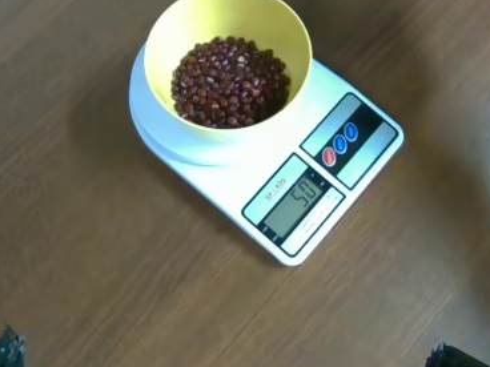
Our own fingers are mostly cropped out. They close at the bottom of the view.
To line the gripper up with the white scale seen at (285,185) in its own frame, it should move 4.4 cm to the right and 6.0 cm down.
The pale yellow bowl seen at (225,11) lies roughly 31.0 cm from the fingertips.
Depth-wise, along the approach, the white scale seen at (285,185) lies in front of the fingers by 25.1 cm.
